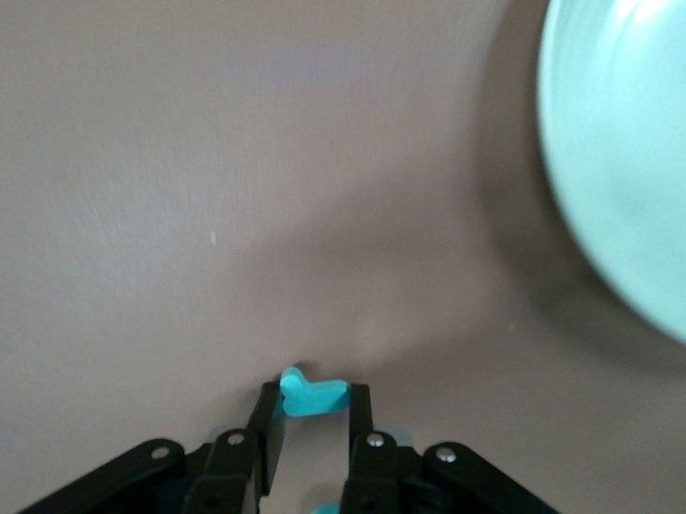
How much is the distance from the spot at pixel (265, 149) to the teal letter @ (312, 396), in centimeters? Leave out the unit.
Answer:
9.6
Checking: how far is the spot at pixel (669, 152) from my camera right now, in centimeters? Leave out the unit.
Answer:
15.8
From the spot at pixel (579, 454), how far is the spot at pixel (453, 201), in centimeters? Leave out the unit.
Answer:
12.0
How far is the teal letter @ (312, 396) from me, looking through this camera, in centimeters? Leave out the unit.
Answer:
15.4
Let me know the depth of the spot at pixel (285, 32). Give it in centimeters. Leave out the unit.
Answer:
15.7
